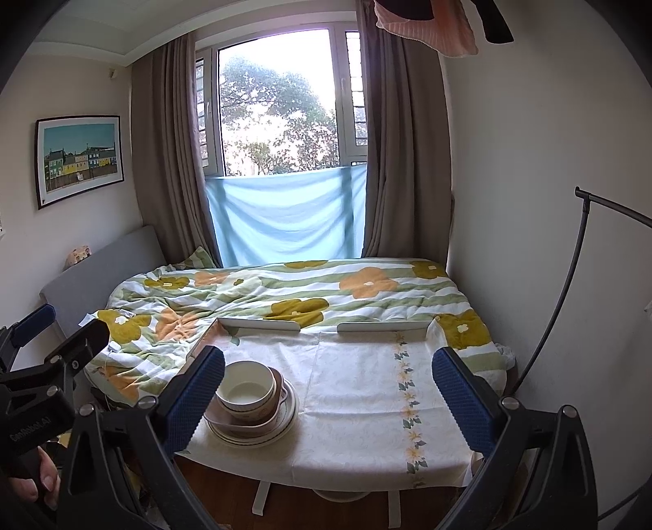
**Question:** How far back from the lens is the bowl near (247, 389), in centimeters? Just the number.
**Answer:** 43.6

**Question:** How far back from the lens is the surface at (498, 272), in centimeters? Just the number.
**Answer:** 92.6

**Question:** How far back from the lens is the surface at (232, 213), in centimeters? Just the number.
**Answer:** 170.0

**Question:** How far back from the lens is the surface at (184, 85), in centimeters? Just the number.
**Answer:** 111.2

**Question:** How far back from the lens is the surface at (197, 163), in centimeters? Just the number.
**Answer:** 143.2

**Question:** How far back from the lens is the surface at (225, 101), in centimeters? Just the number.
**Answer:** 137.3

